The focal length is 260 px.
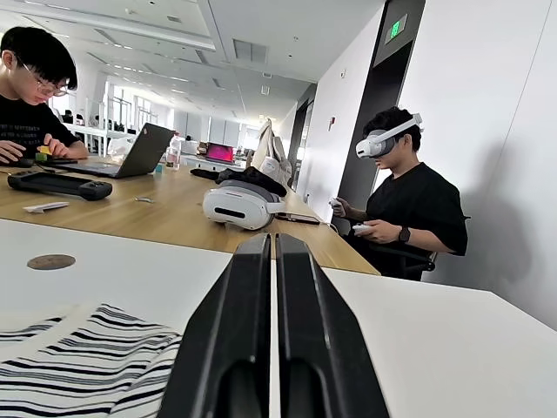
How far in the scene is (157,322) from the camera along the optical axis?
0.272m

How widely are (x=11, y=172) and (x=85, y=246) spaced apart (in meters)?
0.626

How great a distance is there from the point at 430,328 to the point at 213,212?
0.483 m

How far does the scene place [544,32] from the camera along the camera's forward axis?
99.9cm

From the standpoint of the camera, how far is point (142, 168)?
1110 millimetres

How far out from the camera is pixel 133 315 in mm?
276

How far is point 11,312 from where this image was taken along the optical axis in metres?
0.248

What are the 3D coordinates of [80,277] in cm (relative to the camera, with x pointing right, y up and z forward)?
(-24.7, -6.6, 32.8)

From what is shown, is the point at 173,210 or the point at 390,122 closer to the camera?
the point at 173,210

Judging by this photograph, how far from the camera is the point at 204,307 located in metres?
0.063

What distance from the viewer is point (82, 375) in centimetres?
19.9

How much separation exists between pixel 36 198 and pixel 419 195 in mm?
1175

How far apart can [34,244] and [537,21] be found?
5.840 feet

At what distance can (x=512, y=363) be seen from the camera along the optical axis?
0.312m

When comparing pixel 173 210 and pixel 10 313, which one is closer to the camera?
pixel 10 313

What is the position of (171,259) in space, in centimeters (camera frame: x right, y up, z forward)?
(-17.1, -5.6, 41.6)

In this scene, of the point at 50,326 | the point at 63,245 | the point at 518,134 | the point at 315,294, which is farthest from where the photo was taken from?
the point at 518,134

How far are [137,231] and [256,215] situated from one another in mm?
250

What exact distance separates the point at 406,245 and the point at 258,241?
1019mm

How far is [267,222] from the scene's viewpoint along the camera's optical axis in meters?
0.659

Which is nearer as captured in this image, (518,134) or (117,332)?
(117,332)

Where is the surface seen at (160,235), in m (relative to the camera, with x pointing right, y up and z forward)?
(-0.230, -0.022, 0.511)

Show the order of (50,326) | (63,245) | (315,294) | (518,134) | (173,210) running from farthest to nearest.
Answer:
(518,134) → (173,210) → (63,245) → (50,326) → (315,294)
